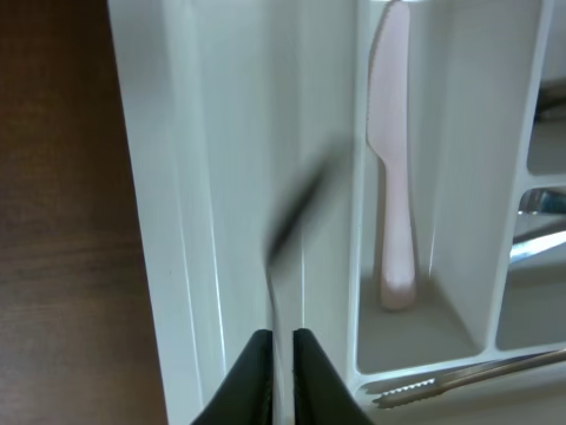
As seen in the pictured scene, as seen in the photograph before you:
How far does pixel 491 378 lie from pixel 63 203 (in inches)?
11.85

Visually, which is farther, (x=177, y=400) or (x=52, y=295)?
(x=52, y=295)

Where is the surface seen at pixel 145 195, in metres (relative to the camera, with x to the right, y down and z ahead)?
(-0.056, -0.007, 0.156)

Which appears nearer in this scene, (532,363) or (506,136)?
(506,136)

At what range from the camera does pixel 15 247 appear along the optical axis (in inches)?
7.76

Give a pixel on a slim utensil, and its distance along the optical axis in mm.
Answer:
(297, 213), 214 mm

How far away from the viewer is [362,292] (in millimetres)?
238

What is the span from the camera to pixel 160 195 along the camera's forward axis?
0.518ft

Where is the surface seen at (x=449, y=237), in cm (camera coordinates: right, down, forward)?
(9.5, 1.4, 21.7)

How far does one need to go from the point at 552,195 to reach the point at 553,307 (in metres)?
0.073

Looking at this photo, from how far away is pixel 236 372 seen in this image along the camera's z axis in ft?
0.231

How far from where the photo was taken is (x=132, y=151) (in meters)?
0.151

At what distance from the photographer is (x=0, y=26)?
0.555ft

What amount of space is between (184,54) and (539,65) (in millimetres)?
159

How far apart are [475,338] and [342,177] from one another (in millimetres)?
117

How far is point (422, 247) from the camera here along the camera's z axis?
0.759ft

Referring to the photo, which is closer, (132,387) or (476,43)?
(476,43)

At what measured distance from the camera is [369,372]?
202 mm
